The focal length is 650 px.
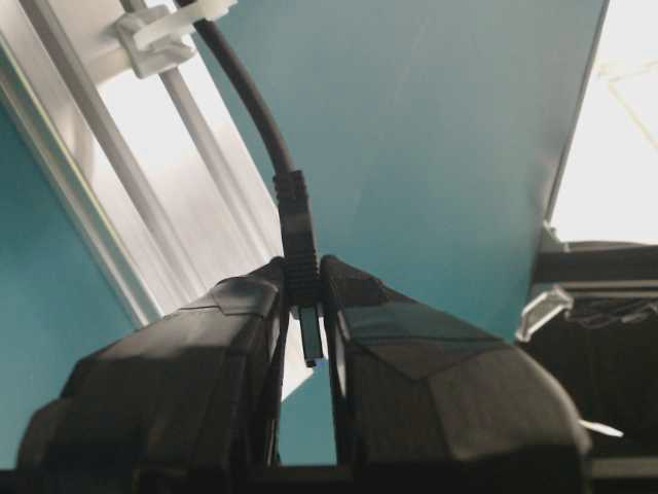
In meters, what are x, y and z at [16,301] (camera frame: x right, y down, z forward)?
(-0.095, 0.019, 0.208)

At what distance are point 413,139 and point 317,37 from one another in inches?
2.83

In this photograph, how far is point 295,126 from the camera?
0.920ft

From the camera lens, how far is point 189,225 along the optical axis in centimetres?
21.9

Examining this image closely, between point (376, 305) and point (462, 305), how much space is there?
250 mm

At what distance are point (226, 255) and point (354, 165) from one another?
0.317 ft

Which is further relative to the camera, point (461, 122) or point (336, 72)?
point (461, 122)

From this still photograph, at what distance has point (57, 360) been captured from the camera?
0.216m

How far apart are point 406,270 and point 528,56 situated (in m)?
0.164

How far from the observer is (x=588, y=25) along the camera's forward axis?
0.430 meters

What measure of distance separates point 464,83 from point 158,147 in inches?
7.73

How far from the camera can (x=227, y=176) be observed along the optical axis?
229 millimetres

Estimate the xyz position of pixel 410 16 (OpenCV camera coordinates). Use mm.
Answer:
(47, -112, 326)

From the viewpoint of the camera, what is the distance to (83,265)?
22.2 centimetres

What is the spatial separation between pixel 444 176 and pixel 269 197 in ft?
0.427

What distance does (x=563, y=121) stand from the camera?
409mm

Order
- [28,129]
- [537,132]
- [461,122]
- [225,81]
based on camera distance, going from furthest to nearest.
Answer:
[537,132], [461,122], [225,81], [28,129]

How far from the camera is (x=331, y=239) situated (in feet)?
0.954

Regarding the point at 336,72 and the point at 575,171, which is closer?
the point at 336,72

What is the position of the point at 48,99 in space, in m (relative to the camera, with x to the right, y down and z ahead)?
(-0.079, -0.042, 0.192)

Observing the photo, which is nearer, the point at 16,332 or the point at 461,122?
the point at 16,332

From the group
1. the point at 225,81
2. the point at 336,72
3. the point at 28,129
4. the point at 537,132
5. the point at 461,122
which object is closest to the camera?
the point at 28,129

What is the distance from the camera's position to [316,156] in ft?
0.941
